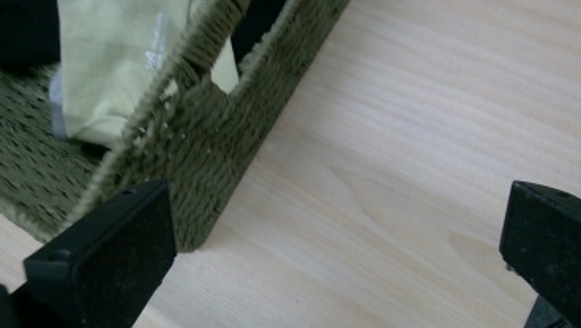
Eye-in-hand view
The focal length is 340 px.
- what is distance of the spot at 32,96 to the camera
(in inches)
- Approx. 11.4 inches
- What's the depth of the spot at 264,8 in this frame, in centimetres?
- Approx. 25.3 centimetres
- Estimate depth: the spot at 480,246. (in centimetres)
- Approx. 20.0 centimetres
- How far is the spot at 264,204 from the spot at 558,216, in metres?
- Approx. 0.179 metres
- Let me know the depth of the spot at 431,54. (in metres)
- Approx. 0.230 metres
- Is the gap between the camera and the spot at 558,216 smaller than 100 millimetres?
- Yes
